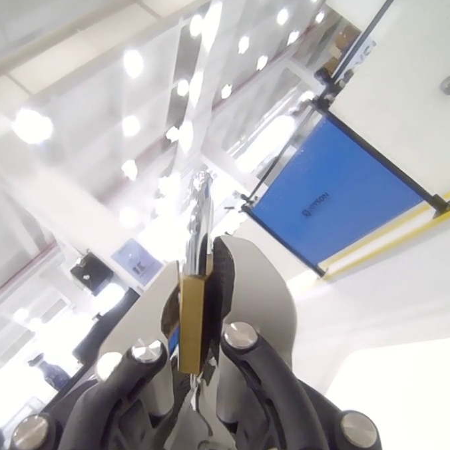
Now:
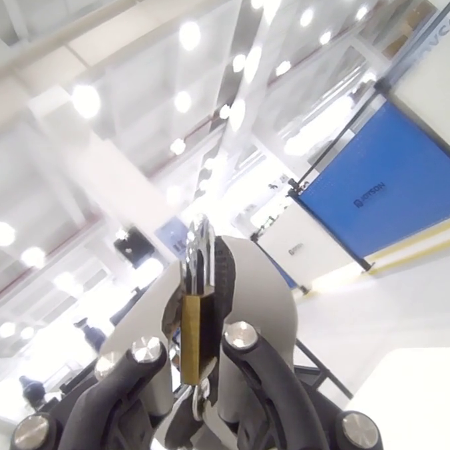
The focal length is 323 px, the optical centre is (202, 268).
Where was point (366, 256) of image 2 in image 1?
[319, 263]
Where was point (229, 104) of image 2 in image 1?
[177, 127]
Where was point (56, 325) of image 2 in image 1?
[14, 363]
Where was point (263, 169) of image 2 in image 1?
[216, 187]
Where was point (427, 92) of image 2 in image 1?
[358, 106]
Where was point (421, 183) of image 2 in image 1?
[362, 190]
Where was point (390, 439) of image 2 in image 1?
hidden
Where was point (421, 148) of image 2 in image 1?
[359, 158]
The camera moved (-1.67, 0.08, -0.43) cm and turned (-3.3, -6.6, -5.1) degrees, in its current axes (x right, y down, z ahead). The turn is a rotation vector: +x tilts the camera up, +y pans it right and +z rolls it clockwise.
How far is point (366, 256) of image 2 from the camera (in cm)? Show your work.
In image 1: (319, 263)
Lens distortion: small
Corrected for the turn = (319, 263) rotated by (3.3, 6.6, 5.1) degrees = (364, 256)
Disparity in x = 364 - 366 = -2 px, too small to triangulate
Depth by eye ~ 323.5 cm
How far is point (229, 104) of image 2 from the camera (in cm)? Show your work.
In image 1: (177, 127)
Lens distortion: small
Corrected for the turn = (177, 127) rotated by (3.3, 6.6, 5.1) degrees = (228, 104)
Disparity in x = 228 - 229 = -1 px, too small to triangulate
Depth by eye ~ 695.1 cm
